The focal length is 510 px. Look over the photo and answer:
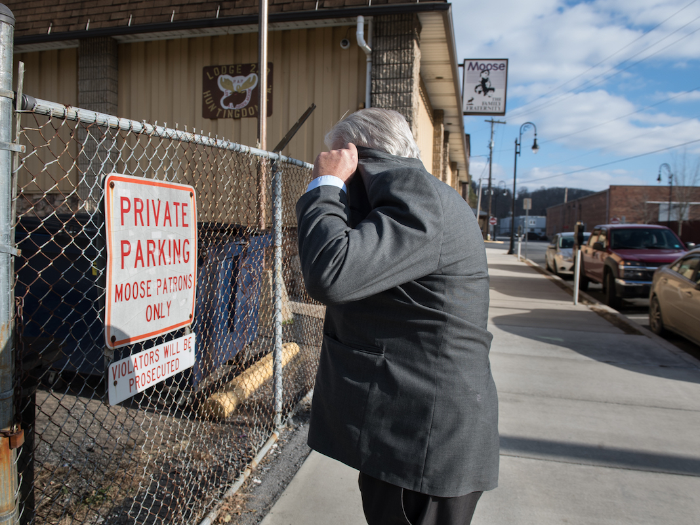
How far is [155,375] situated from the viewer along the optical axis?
6.94 feet

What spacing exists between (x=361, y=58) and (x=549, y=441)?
5.90 metres

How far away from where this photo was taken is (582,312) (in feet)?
28.4

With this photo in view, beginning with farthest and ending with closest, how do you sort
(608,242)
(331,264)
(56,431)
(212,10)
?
(608,242)
(212,10)
(56,431)
(331,264)

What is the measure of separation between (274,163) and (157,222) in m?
1.32

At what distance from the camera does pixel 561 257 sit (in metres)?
15.6

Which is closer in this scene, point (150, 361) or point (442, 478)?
point (442, 478)

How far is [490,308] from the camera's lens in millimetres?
8902

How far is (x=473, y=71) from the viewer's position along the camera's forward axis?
580 inches

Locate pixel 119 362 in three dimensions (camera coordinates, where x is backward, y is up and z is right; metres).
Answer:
(-1.88, -0.37, -0.86)

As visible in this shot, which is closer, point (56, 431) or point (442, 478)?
point (442, 478)

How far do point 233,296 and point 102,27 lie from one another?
263 inches

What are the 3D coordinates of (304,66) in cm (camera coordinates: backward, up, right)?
(-786, 301, -70)

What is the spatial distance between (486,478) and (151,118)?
856 centimetres

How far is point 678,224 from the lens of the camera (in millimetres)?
34901

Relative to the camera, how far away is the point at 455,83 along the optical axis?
995cm

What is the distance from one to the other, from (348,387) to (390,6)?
6528 mm

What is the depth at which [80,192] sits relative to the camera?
8.16 metres

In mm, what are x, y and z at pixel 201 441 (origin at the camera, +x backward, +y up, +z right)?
(-3265, -1151, -956)

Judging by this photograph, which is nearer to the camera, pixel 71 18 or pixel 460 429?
pixel 460 429

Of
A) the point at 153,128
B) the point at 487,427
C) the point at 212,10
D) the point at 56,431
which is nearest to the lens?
the point at 487,427

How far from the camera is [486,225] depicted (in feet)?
188

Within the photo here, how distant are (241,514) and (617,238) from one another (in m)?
10.6
